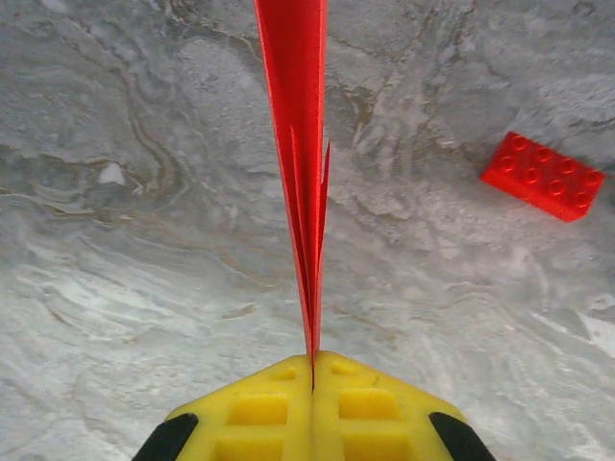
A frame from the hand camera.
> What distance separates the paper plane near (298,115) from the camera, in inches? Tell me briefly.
In this image, the depth of the paper plane near (298,115) is roughly 3.4 in.
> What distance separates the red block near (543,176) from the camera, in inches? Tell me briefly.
In this image, the depth of the red block near (543,176) is roughly 9.2 in.
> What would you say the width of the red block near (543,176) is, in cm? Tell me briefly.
The width across the red block near (543,176) works out to 3.6 cm.
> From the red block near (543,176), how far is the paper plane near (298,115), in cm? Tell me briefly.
Between the red block near (543,176) and the paper plane near (298,115), the distance is 21.0 cm.
